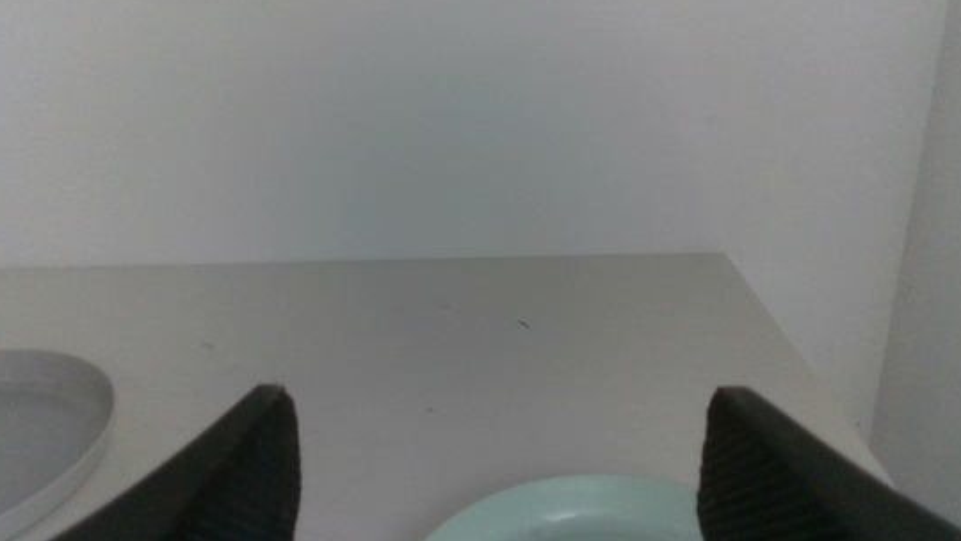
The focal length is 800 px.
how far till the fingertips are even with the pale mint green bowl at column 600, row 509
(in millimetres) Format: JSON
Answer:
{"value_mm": 198}
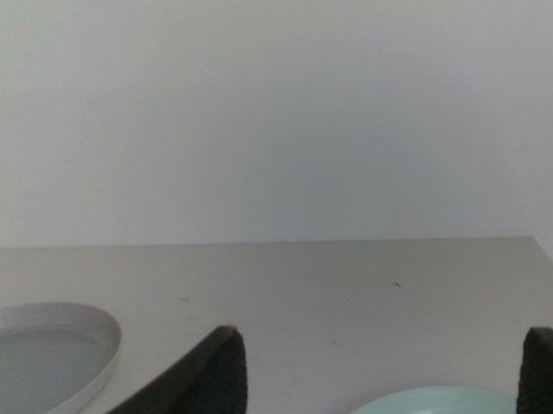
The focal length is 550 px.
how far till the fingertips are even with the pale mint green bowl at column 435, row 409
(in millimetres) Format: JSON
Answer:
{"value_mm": 199}
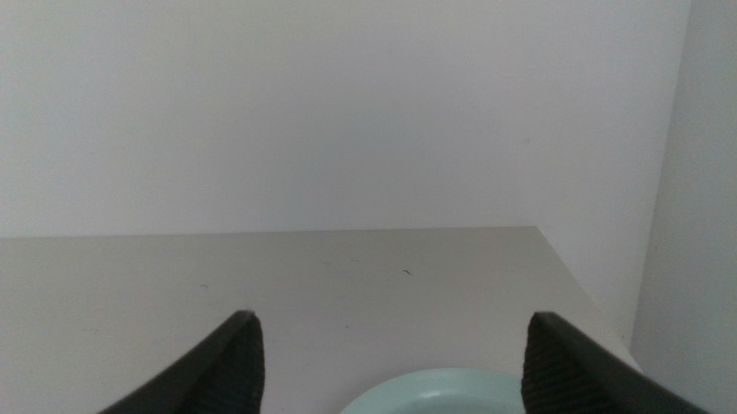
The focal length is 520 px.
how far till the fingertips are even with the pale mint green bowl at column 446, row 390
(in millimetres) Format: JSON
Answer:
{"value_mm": 199}
